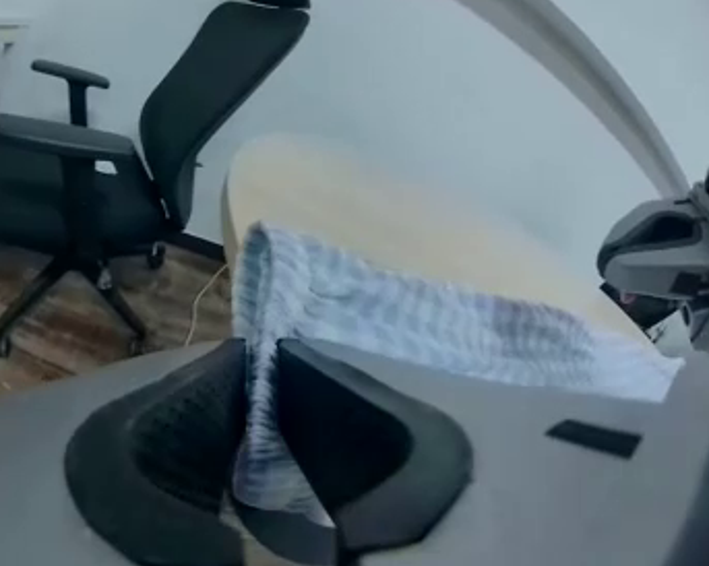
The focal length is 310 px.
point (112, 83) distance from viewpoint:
68.7 cm
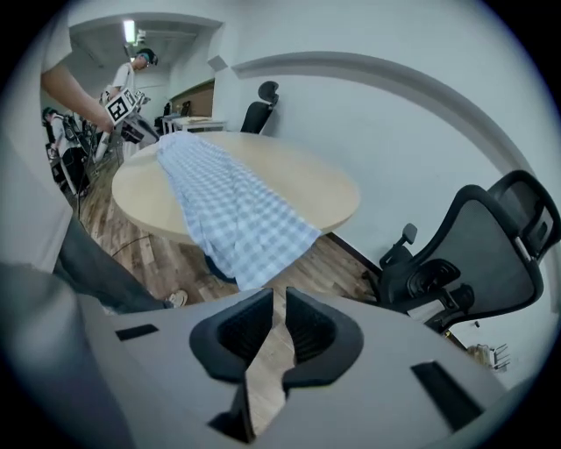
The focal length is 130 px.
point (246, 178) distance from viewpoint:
30.5 cm
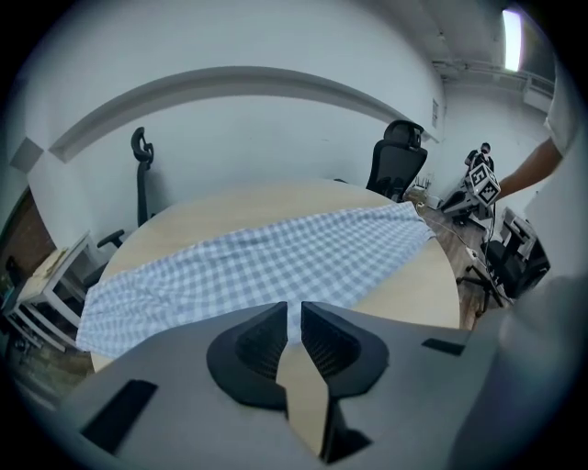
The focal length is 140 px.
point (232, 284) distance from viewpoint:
18.8 cm
